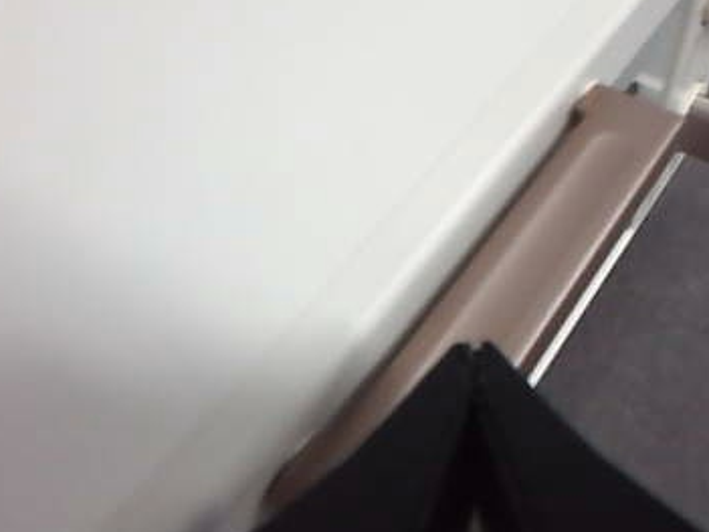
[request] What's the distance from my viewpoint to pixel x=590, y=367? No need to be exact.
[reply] 40cm
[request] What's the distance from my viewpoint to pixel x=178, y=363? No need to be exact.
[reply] 18cm
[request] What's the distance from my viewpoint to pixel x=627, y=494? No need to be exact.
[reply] 9cm
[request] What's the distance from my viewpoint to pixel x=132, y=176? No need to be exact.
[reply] 21cm
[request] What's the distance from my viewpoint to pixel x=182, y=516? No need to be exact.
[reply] 16cm
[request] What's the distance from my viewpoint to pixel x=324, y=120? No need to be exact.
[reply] 21cm
